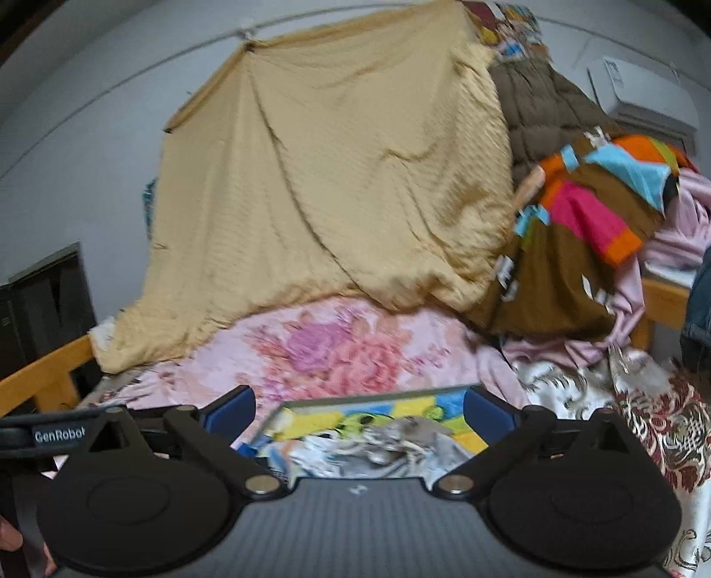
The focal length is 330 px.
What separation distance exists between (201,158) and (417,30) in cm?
95.6

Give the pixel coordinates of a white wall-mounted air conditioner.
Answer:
[645, 89]

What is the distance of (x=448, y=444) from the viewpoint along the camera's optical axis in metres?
0.326

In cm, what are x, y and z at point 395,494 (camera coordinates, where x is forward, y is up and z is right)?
(5.4, -3.4, 0.6)

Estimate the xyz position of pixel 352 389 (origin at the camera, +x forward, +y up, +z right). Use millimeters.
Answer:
(604, -147, -14)

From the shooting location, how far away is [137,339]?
27.40 inches

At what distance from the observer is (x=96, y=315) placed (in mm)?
1237

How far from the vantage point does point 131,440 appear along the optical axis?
6.1 centimetres

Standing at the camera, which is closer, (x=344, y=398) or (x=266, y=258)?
(x=344, y=398)

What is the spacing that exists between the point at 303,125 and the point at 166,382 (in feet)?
2.793

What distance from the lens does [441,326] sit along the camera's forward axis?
669mm

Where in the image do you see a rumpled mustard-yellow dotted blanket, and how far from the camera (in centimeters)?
[338, 187], 90.8 centimeters

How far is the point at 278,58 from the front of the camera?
96.3cm

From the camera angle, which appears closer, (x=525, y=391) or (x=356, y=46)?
(x=525, y=391)

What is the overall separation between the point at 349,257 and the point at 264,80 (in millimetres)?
812

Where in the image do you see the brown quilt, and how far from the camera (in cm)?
(533, 102), 57.8 cm

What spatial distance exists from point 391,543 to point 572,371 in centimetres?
48.8

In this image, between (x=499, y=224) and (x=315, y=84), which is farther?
(x=315, y=84)

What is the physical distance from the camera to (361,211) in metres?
0.883

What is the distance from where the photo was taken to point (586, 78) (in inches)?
37.81
